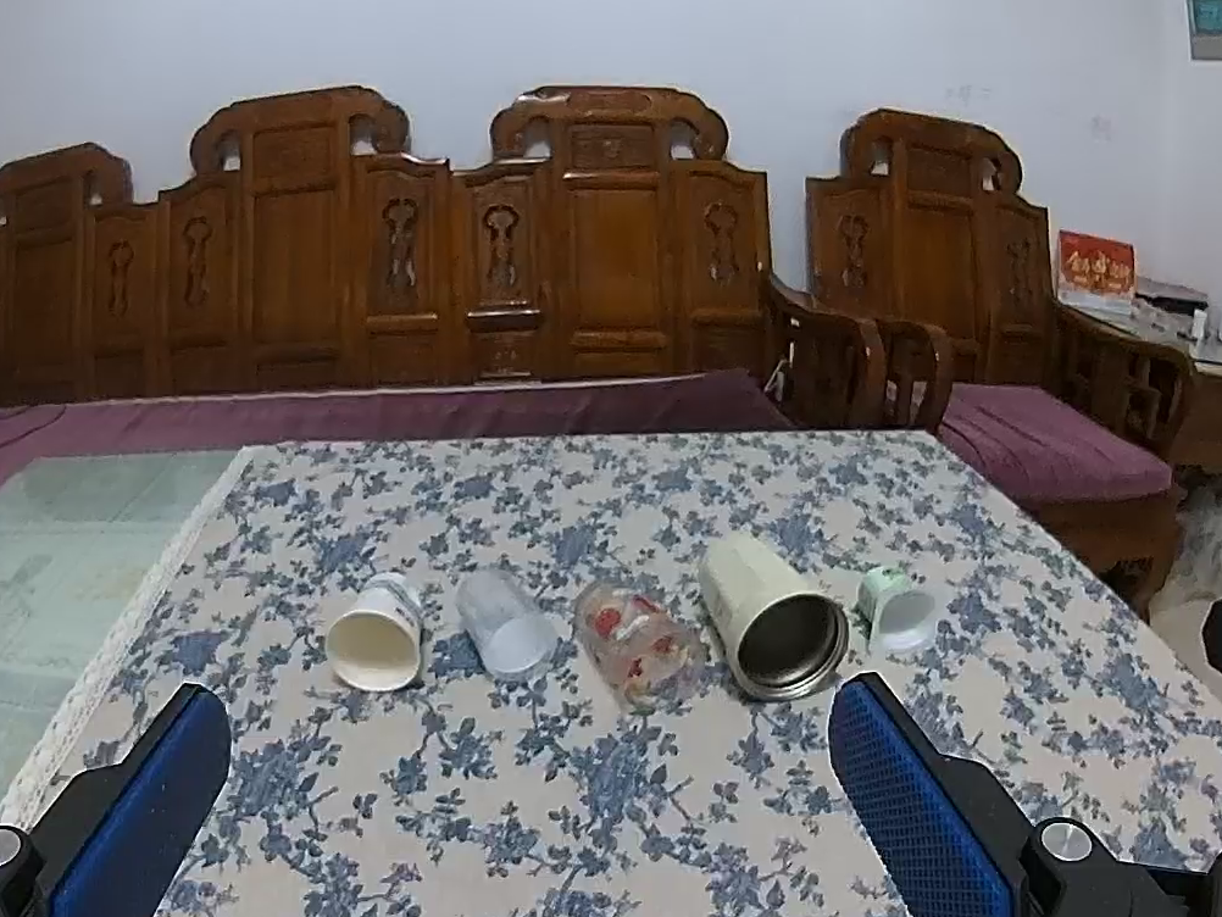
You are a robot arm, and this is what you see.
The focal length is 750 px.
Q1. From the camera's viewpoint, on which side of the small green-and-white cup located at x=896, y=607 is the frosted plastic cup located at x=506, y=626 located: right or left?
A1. left

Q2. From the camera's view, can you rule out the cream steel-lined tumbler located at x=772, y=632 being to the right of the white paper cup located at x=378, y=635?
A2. no

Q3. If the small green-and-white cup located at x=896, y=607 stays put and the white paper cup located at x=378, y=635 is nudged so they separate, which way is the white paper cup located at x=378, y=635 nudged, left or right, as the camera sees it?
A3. left

